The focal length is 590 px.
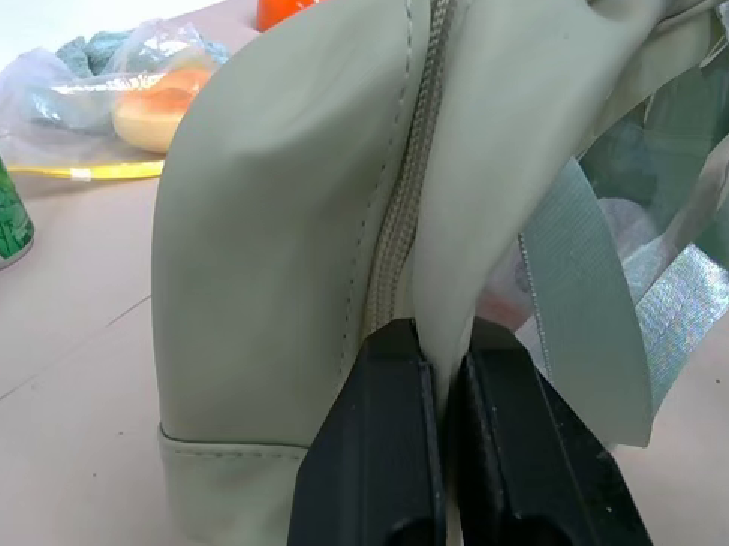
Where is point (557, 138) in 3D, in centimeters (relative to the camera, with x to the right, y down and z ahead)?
(2.6, -1.8, 7.9)

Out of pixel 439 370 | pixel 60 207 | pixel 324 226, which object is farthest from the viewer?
pixel 60 207

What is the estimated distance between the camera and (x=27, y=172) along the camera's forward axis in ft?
1.238

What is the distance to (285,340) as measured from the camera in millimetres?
110

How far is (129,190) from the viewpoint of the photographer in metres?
0.385

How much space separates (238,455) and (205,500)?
0.022 m

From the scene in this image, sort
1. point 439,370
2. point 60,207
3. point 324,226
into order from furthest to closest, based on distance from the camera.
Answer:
point 60,207 > point 324,226 > point 439,370

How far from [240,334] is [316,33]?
0.054 metres

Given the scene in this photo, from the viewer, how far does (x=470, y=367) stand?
7.2 cm

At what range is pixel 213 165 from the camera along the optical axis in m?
0.099

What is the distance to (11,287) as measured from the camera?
31.0cm

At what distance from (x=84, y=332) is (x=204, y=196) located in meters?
0.213

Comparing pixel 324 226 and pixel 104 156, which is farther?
pixel 104 156

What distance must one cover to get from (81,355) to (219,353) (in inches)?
7.41

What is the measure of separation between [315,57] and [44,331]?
0.792 ft

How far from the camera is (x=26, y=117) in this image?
0.414 m

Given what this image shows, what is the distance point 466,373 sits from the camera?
0.237 ft

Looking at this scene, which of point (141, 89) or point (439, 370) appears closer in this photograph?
point (439, 370)

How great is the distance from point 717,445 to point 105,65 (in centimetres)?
46.9

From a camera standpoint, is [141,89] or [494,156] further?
[141,89]

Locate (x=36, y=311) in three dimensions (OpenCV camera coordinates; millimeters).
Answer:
(-162, 19, 294)

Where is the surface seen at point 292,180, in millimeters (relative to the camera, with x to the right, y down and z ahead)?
(-12, -15, 98)

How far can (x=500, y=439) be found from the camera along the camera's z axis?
0.063m
